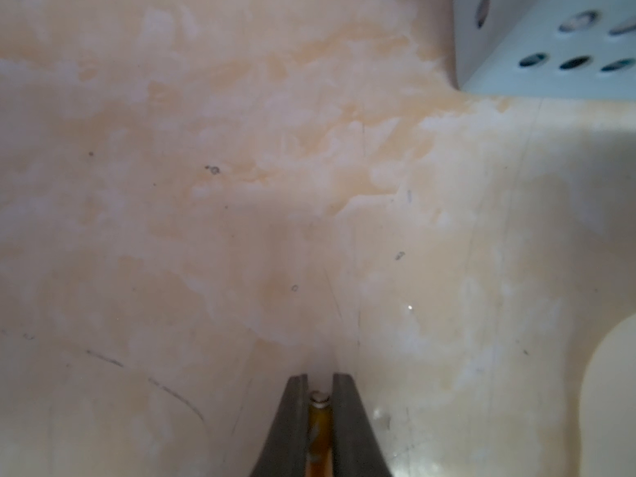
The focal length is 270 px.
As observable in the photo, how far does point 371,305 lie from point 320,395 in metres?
0.035

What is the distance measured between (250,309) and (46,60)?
0.121 metres

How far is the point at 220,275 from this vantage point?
103 millimetres

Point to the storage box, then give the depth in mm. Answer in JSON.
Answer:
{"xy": [576, 82], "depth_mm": 100}

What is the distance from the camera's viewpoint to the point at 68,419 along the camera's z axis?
9.6 centimetres

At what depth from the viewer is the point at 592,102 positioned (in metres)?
0.115

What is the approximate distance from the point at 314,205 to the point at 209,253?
0.043 meters

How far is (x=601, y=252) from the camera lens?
0.359ft

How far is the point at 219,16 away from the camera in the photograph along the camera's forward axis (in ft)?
0.364

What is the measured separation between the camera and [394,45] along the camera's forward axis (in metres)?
0.113

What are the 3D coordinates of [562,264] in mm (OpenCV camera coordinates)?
(96, 10, 108)

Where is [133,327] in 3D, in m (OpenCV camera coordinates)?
(-0.066, 0.030, 0.100)

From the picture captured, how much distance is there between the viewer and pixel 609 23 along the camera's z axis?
0.242ft

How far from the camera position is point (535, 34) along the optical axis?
7.9 cm

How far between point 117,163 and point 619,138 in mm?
203
